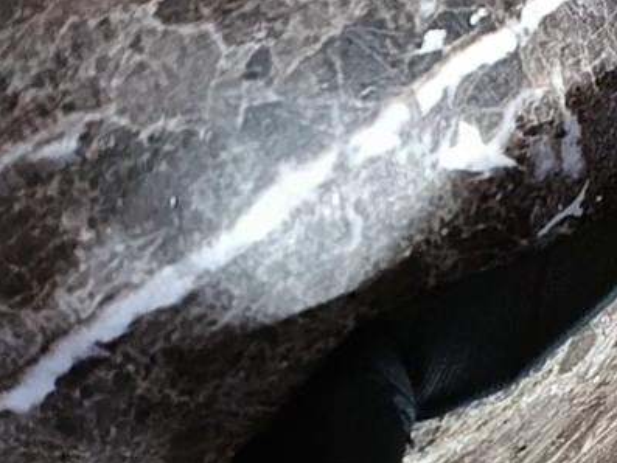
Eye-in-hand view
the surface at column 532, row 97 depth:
9 centimeters.
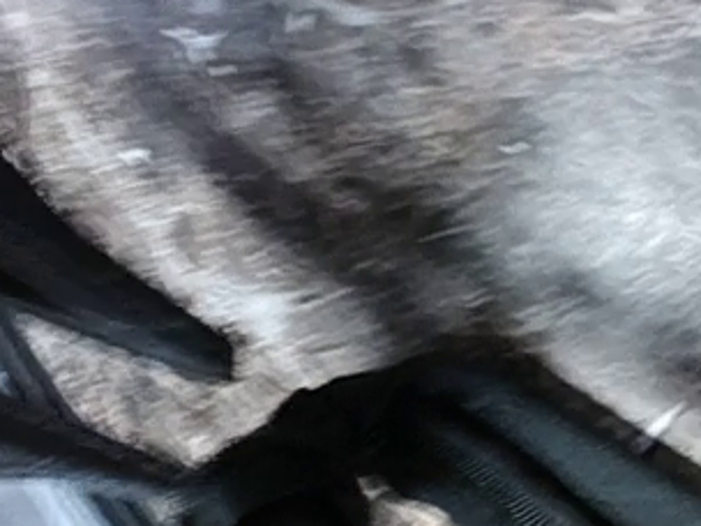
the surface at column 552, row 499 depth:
13 centimeters.
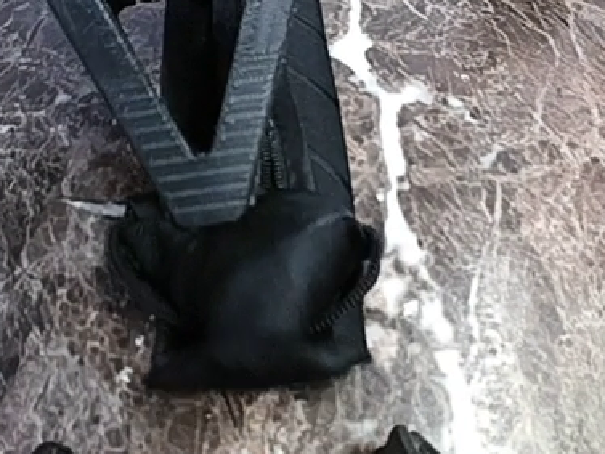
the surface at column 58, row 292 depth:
12 centimeters.
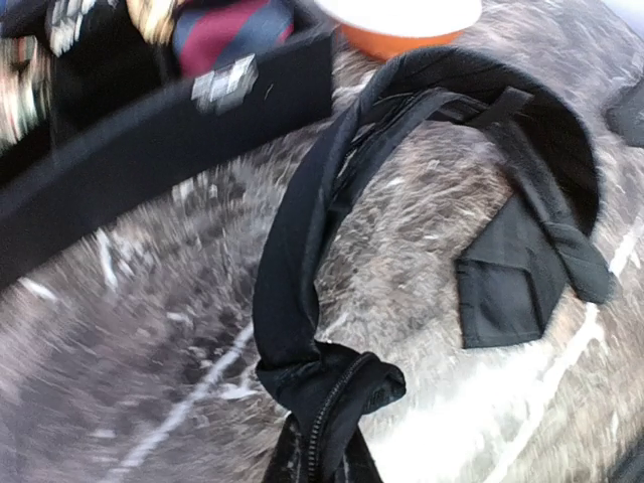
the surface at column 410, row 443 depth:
16 centimeters.
